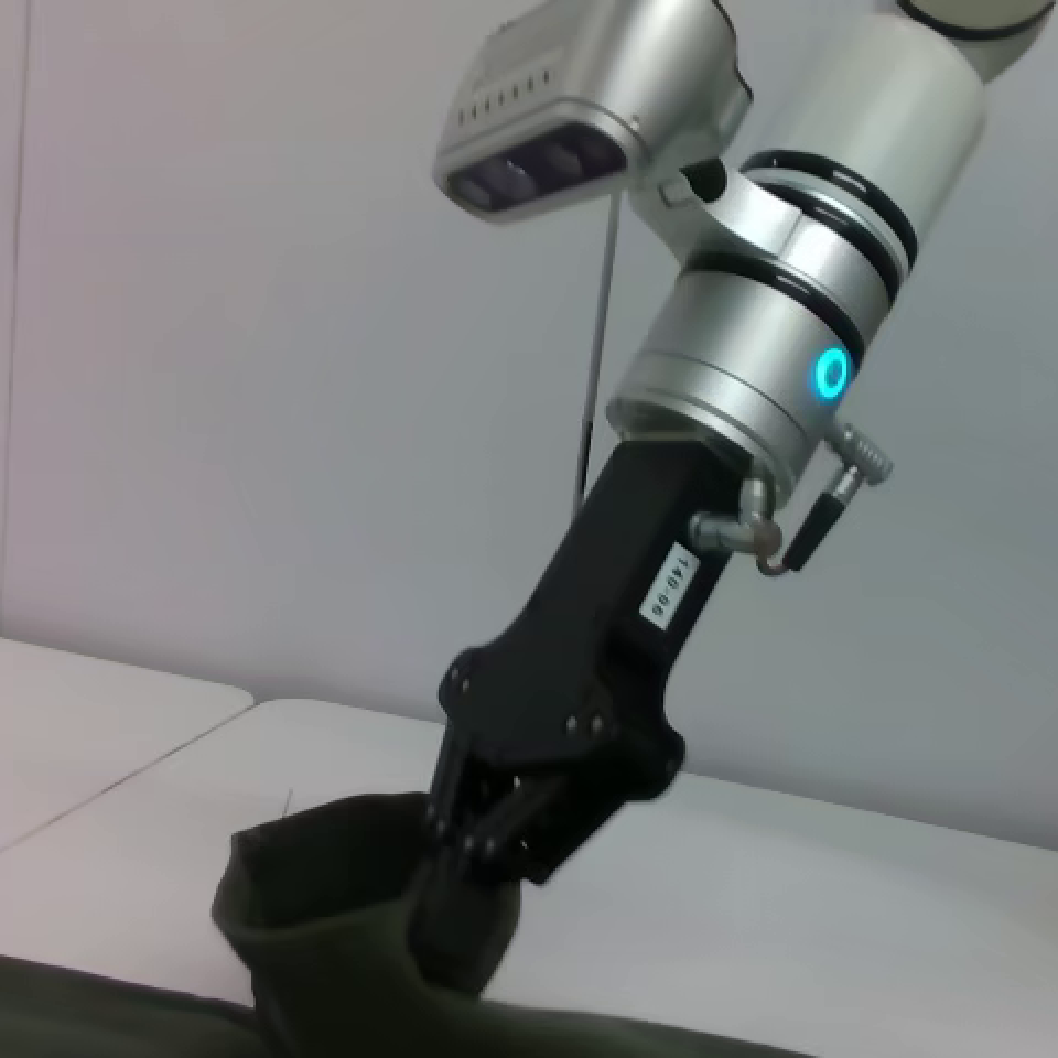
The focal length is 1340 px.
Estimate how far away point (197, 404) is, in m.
0.849
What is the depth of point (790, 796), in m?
0.806
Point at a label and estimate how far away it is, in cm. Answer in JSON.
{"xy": [664, 596], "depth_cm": 37.8}
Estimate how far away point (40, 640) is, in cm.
89.8
